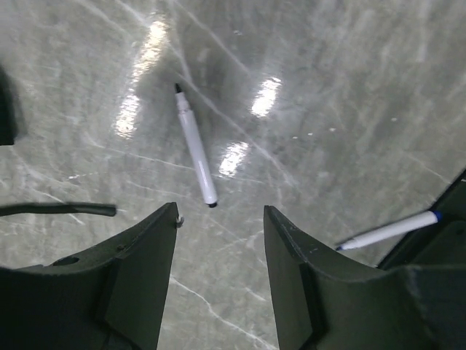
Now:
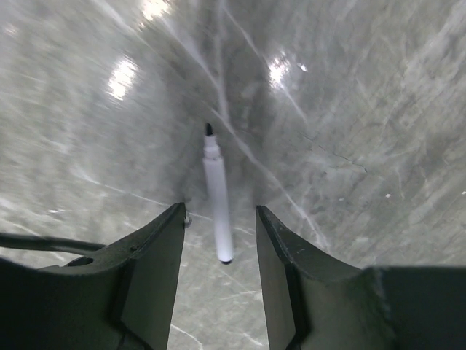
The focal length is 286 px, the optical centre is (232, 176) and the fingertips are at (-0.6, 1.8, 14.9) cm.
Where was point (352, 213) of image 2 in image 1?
[308, 149]
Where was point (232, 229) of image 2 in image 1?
[213, 176]
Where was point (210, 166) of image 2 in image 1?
[183, 119]
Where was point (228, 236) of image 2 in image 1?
[211, 183]
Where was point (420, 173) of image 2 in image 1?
[352, 106]
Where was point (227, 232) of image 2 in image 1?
[209, 179]
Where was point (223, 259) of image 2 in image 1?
[208, 202]
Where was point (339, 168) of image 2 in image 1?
[285, 109]
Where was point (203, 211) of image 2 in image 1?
[186, 162]
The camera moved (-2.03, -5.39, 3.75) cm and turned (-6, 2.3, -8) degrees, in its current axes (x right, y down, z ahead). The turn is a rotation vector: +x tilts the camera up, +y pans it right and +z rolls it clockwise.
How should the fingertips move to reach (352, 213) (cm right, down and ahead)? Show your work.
Match in image 1: (308, 149)
Lens distortion: small
Corrected for the turn = (308, 149) rotated by (6, -2.3, 8) degrees = (302, 129)
Disparity in y = 129 - 213 = -84 px
Pixels from centre = 129 - 176 = -47 px
Depth = (focal length * move down - pixels from centre * move ahead) / disparity = (286 * (-5.39) - (-47) * 3.75) / (-84) = (-1541.54 - (-176.25)) / (-84) = -1365.29 / (-84) = 16.3 cm
Right of the camera = (x - centre x) * depth / focal length = (352 - 232) * 16.3 / 286 = 6.8 cm
Down from the camera = (y - centre y) * depth / focal length = (213 - 176) * 16.3 / 286 = 2.1 cm
From the fingertips = (right, down, depth) - fingertips = (6.8, 2.1, 16.3) - (-0.6, 1.8, 14.9) = (7.4, 0.3, 1.4) cm
Is that point where the fingertips would close? no
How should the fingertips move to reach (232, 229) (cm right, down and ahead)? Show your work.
Match in image 1: (213, 176)
Lens distortion: small
Corrected for the turn = (213, 176) rotated by (6, -2.3, 8) degrees = (204, 142)
Disparity in y = 142 - 229 = -87 px
Pixels from centre = 142 - 176 = -34 px
Depth = (focal length * move down - pixels from centre * move ahead) / disparity = (286 * (-5.39) - (-34) * 3.75) / (-87) = (-1541.54 - (-127.5)) / (-87) = -1414.04 / (-87) = 16.3 cm
Right of the camera = (x - centre x) * depth / focal length = (232 - 232) * 16.3 / 286 = 0.0 cm
Down from the camera = (y - centre y) * depth / focal length = (229 - 176) * 16.3 / 286 = 3.0 cm
From the fingertips = (right, down, depth) - fingertips = (0.0, 3.0, 16.3) - (-0.6, 1.8, 14.9) = (0.6, 1.2, 1.4) cm
Is that point where the fingertips would close? maybe
